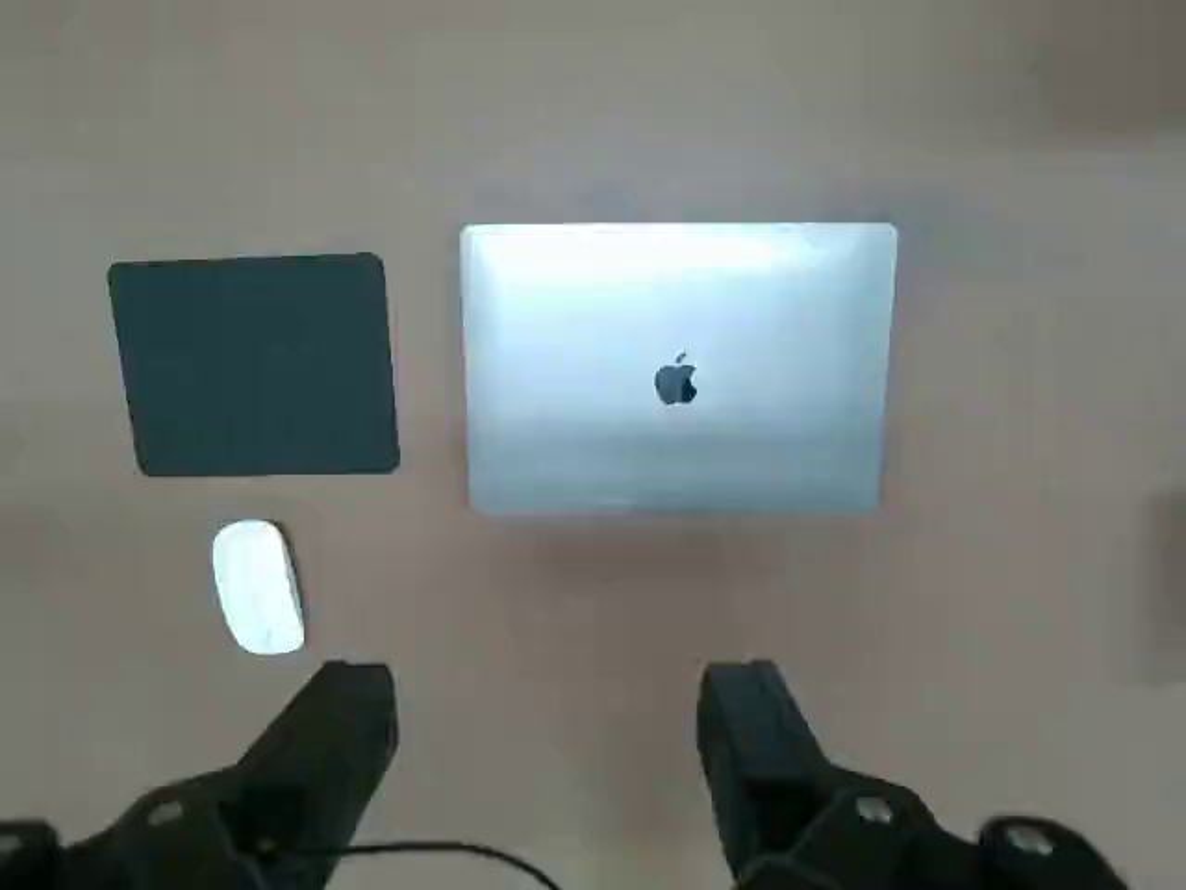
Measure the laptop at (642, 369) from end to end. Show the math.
Physical span: about 30.4 cm
Opposite edges: (466, 370), (887, 368)
Apparent span = sqrt((887 - 466)^2 + (370 - 368)^2) = 421 px
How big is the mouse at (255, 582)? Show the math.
Physical span: about 11.1 cm
Opposite edges: (243, 519), (270, 654)
Apparent span = sqrt((270 - 243)^2 + (654 - 519)^2) = 138 px
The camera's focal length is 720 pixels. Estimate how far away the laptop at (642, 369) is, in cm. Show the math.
Distance = focal length * physical span / apparent span = 720 * 30.4 / 421 = 52.0 cm
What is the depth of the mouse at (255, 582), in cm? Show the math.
Distance = focal length * physical span / apparent span = 720 * 11.1 / 138 = 57.9 cm
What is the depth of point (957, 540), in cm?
54.6
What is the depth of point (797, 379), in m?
0.518
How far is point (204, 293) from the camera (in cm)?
52.4
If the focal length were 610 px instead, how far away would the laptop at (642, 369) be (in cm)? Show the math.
Distance = focal length * physical span / apparent span = 610 * 30.4 / 421 = 44.0 cm
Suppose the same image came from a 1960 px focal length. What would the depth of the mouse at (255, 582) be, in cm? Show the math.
Distance = focal length * physical span / apparent span = 1960 * 11.1 / 138 = 157.7 cm
